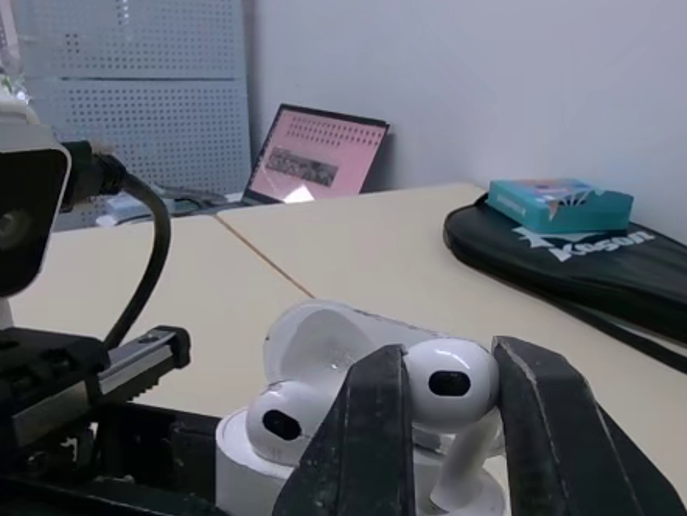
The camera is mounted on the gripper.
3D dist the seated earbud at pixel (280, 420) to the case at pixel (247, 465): 0.01 meters
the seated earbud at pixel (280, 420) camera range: 0.11 meters
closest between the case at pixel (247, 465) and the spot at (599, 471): the spot at (599, 471)
